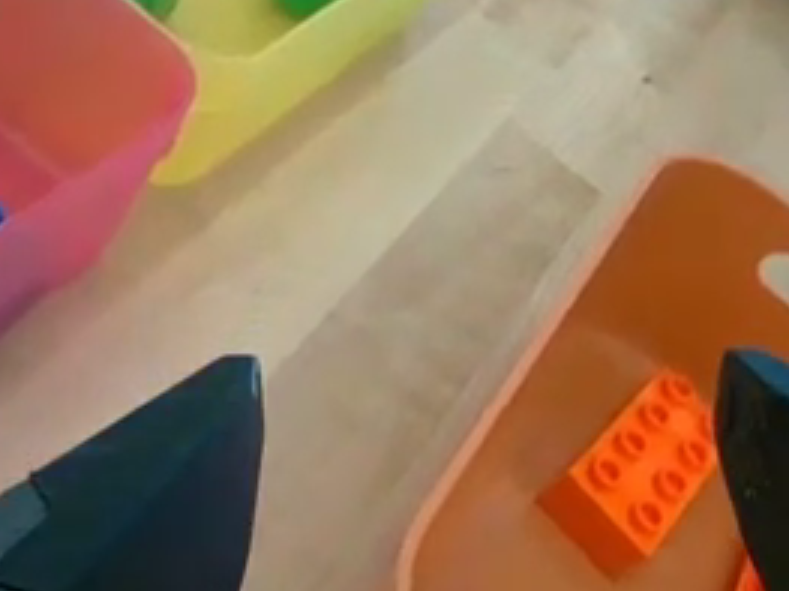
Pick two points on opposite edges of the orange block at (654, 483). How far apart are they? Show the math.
Real size ~ 3.2 cm
Opposite edges: (602, 435), (683, 511)
Size in pixels = sqrt((683 - 602)**2 + (511 - 435)**2) = 111 px
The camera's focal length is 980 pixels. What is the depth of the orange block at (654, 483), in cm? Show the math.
Depth = focal length * real size / size in pixels = 980 * 3.2 / 111 = 28.3 cm
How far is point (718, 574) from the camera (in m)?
0.30
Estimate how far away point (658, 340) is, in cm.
33.3
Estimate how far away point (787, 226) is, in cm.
29.7
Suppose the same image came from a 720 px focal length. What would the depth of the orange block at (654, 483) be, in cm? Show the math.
Depth = focal length * real size / size in pixels = 720 * 3.2 / 111 = 20.8 cm
